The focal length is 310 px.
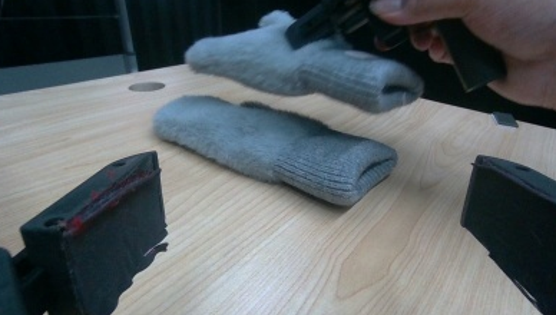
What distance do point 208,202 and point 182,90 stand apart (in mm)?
267

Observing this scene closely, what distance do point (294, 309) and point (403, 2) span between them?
18.8 cm

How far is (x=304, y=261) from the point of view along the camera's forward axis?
17.3 cm

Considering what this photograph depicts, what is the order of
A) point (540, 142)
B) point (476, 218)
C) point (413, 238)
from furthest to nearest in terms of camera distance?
point (540, 142) → point (413, 238) → point (476, 218)

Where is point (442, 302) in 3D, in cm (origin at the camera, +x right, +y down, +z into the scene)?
(8.1, 7.2, 15.2)

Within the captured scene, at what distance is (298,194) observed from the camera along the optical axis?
0.230 meters

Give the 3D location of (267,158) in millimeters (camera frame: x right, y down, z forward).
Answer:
(-8, 0, 230)

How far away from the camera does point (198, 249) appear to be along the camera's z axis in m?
0.178

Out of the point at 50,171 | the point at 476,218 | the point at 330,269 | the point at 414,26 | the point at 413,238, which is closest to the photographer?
the point at 476,218

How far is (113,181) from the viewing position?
0.071 m

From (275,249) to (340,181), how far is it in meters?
0.061

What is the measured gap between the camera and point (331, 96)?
0.225 meters

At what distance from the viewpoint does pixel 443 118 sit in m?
0.380

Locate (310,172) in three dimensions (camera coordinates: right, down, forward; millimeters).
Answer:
(21, 10, 206)

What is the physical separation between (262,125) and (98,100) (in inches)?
9.83

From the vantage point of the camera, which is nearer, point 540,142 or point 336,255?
point 336,255

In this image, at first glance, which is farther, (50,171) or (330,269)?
(50,171)

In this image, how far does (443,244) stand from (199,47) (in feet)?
0.829

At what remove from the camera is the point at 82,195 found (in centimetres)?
6.6

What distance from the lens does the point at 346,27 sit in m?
0.239

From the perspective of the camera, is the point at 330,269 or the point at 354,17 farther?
the point at 354,17

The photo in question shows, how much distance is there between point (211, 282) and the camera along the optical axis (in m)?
0.159

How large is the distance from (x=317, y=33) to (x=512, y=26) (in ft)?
0.411
